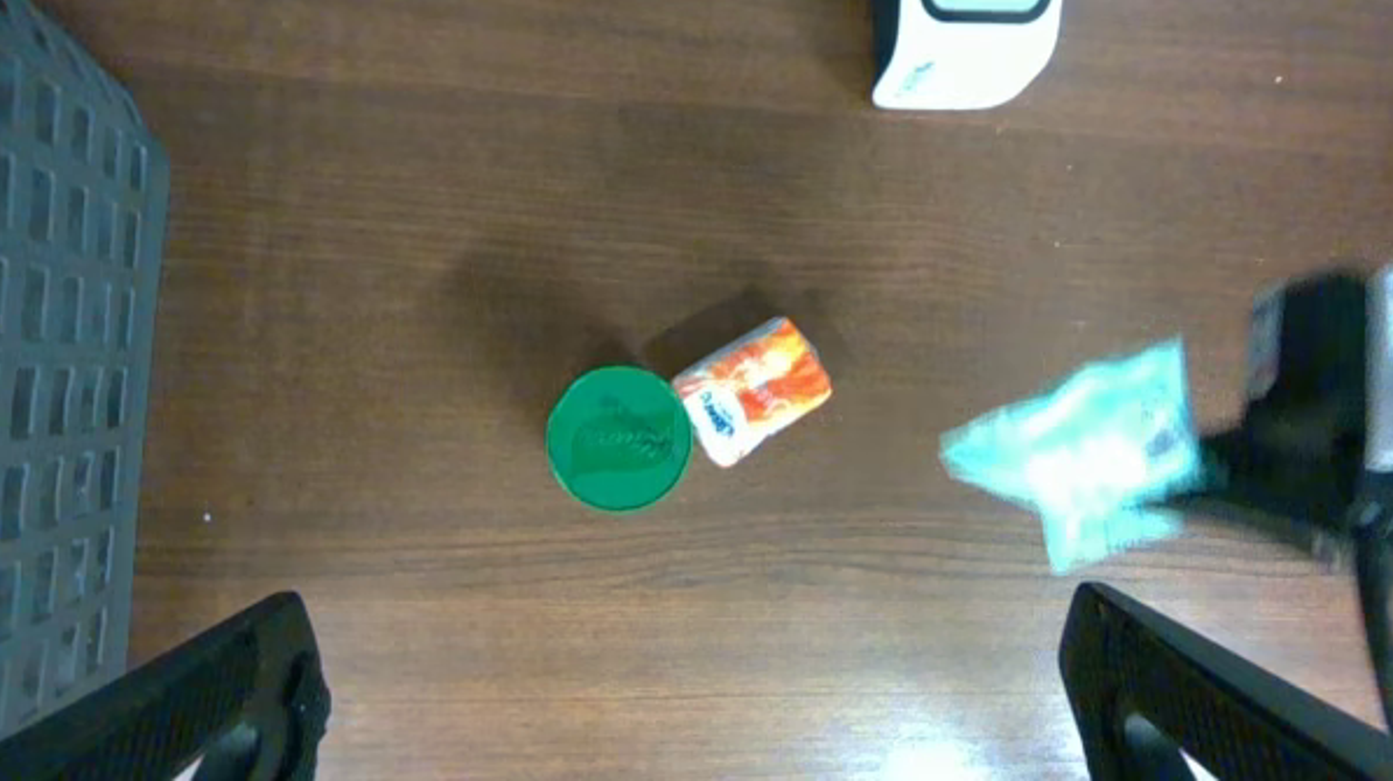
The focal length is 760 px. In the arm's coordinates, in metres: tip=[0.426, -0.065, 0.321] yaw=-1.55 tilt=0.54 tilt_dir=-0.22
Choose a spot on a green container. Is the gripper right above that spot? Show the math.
Green container: pixel (617, 423)
Spot straight below the gripper: (616, 473)
Error right in the picture ≈ 0.000 m
Error up in the picture ≈ 0.022 m
Picture right, in the arm's axes = (cos(yaw), sin(yaw)) = (cos(-1.55), sin(-1.55)) = (0.021, -1.000)
Picture up, in the arm's axes = (-sin(yaw), cos(yaw)) = (1.000, 0.021)
Move = error right × picture right + error up × picture up = 0.000 × (0.021, -1.000) + 0.022 × (1.000, 0.021) = (0.022, 0.000) m
New position = tip + move = (0.426, -0.065) + (0.022, 0.000) = (0.448, -0.065) m
Length of the move = √(0.022² + 0.000²) = 0.022 m
Lined up (within 0.02 m)? 0.022 ≥ 0.02, so no
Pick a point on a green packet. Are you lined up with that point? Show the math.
Green packet: pixel (1083, 453)
Spot straight below the gripper: (616, 473)
Error right in the picture ≈ 0.161 m
Error up in the picture ≈ 0.014 m
Picture right, in the arm's axes = (cos(yaw), sin(yaw)) = (cos(-1.55), sin(-1.55)) = (0.021, -1.000)
Picture up, in the arm's axes = (-sin(yaw), cos(yaw)) = (1.000, 0.021)
Move = error right × picture right + error up × picture up = 0.161 × (0.021, -1.000) + 0.014 × (1.000, 0.021) = (0.017, -0.161) m
New position = tip + move = (0.426, -0.065) + (0.017, -0.161) = (0.443, -0.226) m
Length of the move = √(0.017² + (-0.161)²) = 0.162 m
Lined up (within 0.02 m)? 0.162 ≥ 0.02, so no
